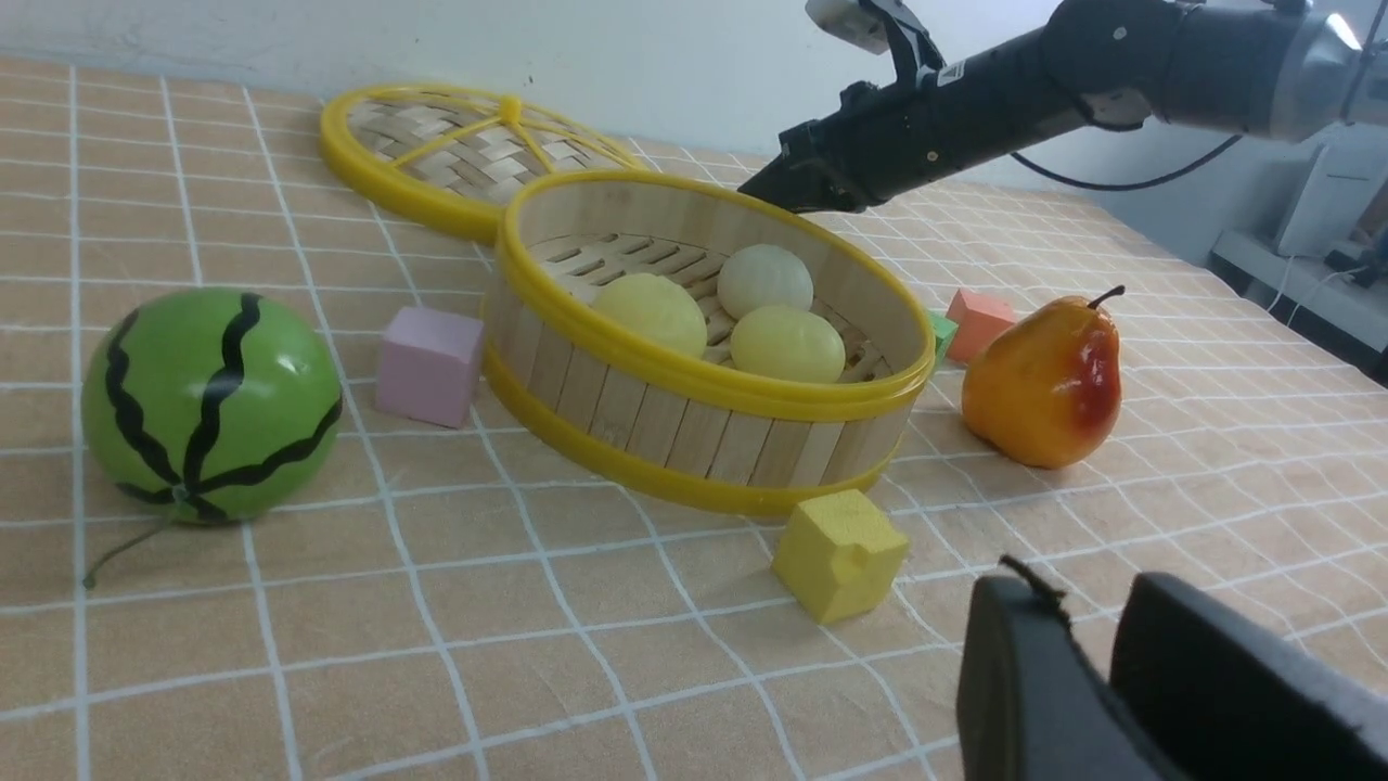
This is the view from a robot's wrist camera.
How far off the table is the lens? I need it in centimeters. 24.8
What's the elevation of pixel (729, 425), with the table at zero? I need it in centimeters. 4.3
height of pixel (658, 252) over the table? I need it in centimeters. 3.0
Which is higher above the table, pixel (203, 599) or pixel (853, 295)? pixel (853, 295)
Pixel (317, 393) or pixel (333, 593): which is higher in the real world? pixel (317, 393)
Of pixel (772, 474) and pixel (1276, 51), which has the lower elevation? pixel (772, 474)
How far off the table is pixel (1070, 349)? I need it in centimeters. 7.3
